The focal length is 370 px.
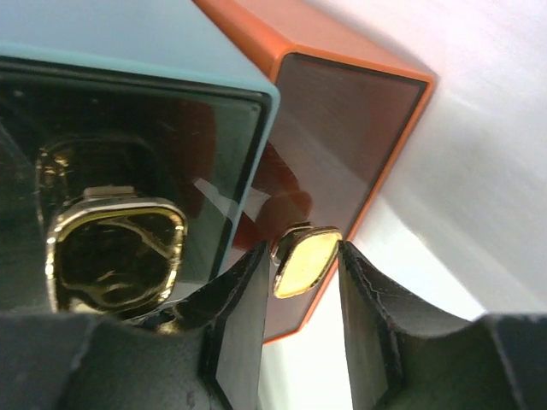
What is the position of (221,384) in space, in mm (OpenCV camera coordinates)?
(-9, 32, 66)

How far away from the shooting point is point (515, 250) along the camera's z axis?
0.121m

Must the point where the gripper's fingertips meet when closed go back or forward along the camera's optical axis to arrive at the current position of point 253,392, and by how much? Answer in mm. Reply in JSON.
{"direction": "back", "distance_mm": 42}

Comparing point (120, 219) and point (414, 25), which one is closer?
point (120, 219)

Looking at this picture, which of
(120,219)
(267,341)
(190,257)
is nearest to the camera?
(120,219)

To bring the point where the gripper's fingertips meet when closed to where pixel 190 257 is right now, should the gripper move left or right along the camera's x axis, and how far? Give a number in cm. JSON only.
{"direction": "left", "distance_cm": 3.7}

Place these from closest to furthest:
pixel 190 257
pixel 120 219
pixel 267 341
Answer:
1. pixel 120 219
2. pixel 190 257
3. pixel 267 341

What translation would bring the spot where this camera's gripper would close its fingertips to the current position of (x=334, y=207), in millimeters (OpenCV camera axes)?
(15, -16, 9)

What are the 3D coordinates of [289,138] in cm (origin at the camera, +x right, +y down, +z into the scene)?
(0.5, -2.1, 12.0)

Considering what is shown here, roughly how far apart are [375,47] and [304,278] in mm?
104

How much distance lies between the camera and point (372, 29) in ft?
0.543

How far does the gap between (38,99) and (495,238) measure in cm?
13.8

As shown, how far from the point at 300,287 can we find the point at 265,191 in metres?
0.057

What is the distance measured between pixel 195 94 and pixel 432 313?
0.068 m

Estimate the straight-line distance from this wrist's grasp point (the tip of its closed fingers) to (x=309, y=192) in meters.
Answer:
0.023

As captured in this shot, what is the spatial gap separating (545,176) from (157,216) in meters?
0.117

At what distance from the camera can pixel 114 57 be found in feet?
0.232

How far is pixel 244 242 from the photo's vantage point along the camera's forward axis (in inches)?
5.61

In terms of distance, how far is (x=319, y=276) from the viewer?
16.9 centimetres

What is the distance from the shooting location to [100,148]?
0.263 ft

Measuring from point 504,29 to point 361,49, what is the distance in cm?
4.8

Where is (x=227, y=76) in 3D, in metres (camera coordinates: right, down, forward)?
(-0.010, -0.028, 0.082)

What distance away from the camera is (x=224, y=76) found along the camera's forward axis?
3.22 inches

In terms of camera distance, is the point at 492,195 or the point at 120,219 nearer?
the point at 120,219

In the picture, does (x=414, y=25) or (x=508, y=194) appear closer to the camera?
(x=508, y=194)

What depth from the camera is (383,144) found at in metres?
0.146

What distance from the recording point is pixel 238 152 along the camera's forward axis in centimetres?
9.6
